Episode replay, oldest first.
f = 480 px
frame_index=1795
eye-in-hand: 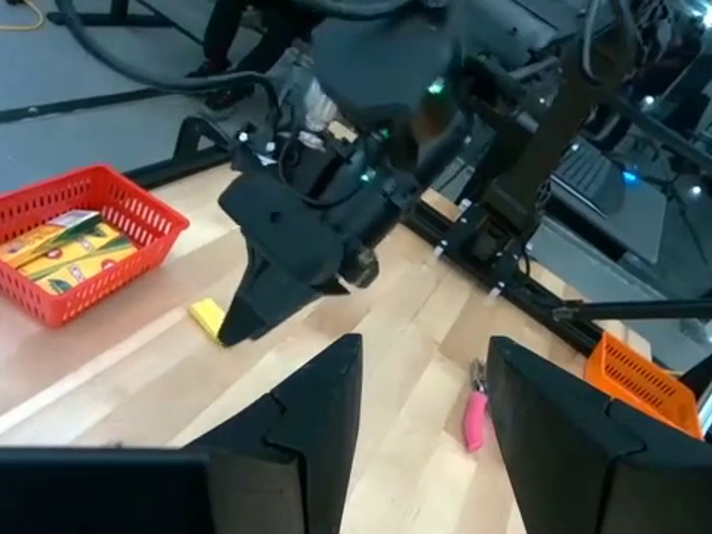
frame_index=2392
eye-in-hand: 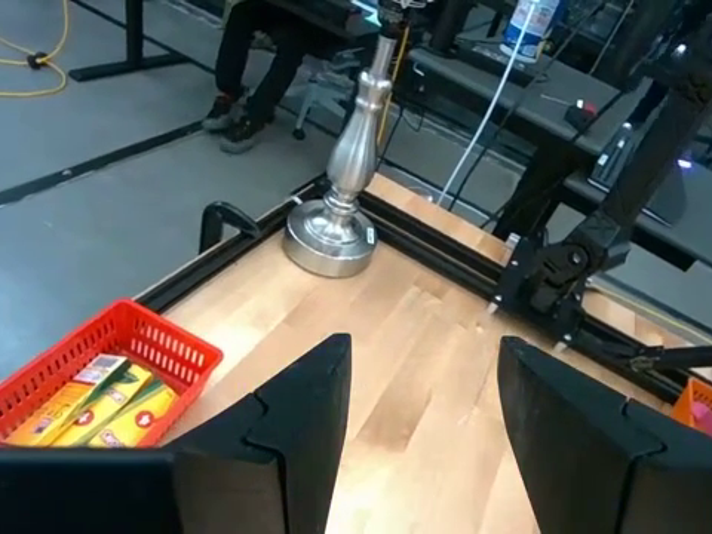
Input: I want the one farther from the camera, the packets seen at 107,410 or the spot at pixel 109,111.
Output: The spot at pixel 109,111 is the more distant one.
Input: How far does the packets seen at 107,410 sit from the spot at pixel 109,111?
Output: Roughly 8.2 feet in a straight line.
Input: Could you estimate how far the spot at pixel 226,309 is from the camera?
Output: That's 1.8 feet.
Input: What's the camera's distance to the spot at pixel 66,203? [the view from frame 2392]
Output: About 6.3 feet.
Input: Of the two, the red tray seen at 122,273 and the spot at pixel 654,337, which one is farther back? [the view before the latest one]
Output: The spot at pixel 654,337, I'd say.
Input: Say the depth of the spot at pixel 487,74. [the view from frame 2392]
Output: About 3.6 feet from the camera.
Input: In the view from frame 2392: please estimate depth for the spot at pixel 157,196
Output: I'd estimate 6.9 feet.
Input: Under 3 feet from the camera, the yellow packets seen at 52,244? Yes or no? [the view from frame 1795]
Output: Yes.
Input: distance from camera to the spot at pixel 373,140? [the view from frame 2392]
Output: Its depth is about 1.9 feet.
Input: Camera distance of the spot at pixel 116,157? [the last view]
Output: I'd estimate 7.3 feet.
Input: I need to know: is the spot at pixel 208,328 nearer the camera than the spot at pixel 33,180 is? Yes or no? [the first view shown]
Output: Yes.
